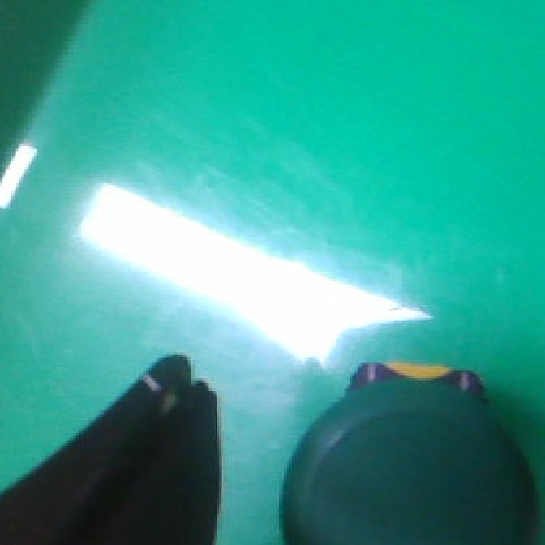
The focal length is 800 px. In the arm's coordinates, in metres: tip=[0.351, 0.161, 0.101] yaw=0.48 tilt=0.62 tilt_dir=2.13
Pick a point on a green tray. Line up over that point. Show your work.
Green tray: pixel (346, 80)
Going straight down, the gripper lands at: (392, 409)
Error right in the image ≈ -0.014 m
Error up in the image ≈ 0.083 m
Image right, in the arm's axes = (cos(yaw), sin(yaw)) = (cos(0.48), sin(0.48)) = (0.887, 0.462)
Image up, in the arm's axes = (-sin(yaw), cos(yaw)) = (-0.462, 0.887)
Move = error right * image right + error up * image up = -0.014 * (0.887, 0.462) + 0.083 * (-0.462, 0.887) = (-0.051, 0.067) m
Target = tip + move = (0.351, 0.161) + (-0.051, 0.067) = (0.300, 0.228) m
Length of the move = sqrt((-0.051)^2 + 0.067^2) = 0.084 m
Lined up to begin with (within 0.02 m)? 0.084 >= 0.02, so no
